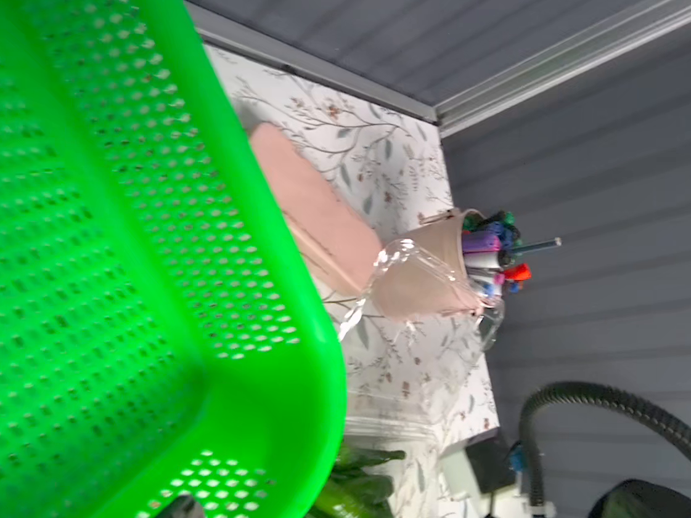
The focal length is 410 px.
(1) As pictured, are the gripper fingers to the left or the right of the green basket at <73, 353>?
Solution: Right
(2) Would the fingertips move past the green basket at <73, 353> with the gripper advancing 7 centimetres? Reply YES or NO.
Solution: NO
